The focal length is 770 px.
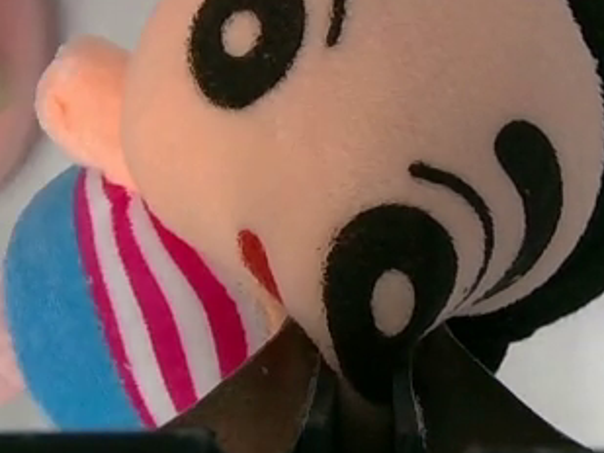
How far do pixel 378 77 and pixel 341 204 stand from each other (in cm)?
1.7

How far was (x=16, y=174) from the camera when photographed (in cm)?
42.0

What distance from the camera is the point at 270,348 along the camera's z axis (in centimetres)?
10.3

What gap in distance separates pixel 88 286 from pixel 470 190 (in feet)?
0.31

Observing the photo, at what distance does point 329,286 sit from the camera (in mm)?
98

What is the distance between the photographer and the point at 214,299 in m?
0.15

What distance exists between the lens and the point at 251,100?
0.340 ft

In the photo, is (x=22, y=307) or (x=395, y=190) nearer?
(x=395, y=190)

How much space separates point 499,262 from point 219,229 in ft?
0.13

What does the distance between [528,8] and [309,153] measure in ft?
0.12

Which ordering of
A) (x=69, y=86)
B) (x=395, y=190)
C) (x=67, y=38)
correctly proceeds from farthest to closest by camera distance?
(x=67, y=38), (x=69, y=86), (x=395, y=190)

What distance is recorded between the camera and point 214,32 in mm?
108

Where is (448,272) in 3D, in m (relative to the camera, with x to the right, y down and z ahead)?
(0.019, 0.006, 0.099)

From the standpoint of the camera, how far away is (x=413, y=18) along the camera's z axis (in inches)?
3.86

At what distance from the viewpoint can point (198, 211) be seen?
0.11m

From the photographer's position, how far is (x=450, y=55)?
9.8 centimetres

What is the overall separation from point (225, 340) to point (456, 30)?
8.0 cm

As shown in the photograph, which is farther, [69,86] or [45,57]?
[45,57]

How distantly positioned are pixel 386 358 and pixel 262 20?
0.157 feet

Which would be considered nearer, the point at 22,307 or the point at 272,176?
the point at 272,176

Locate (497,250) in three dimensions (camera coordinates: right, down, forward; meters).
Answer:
(0.028, 0.003, 0.106)

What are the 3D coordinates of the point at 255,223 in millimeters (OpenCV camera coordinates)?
(-6, 0, 105)

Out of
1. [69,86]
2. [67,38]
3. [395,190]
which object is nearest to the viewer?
[395,190]
